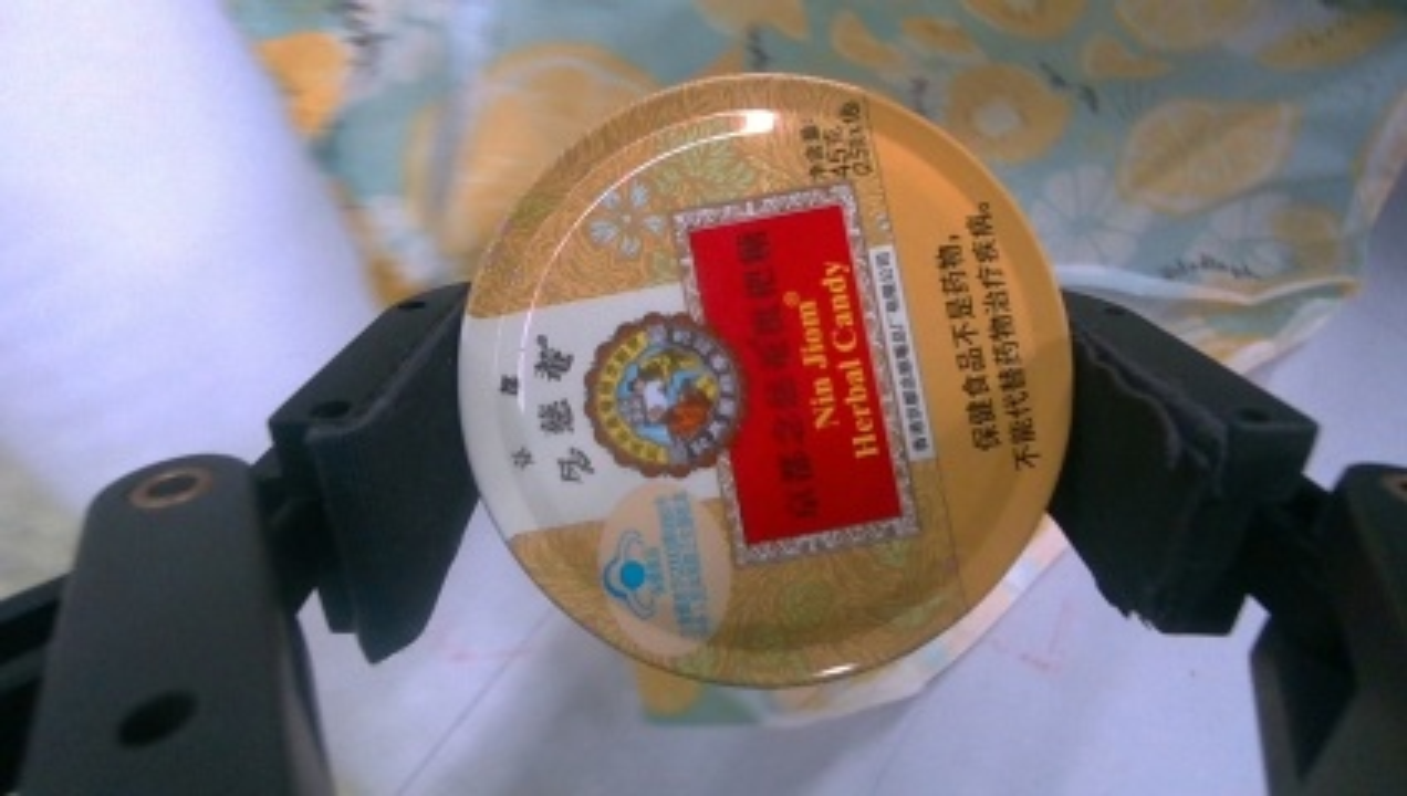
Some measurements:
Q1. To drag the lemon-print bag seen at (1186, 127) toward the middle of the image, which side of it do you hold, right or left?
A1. Left.

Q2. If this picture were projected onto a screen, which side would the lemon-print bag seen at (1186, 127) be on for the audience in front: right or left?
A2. Right.

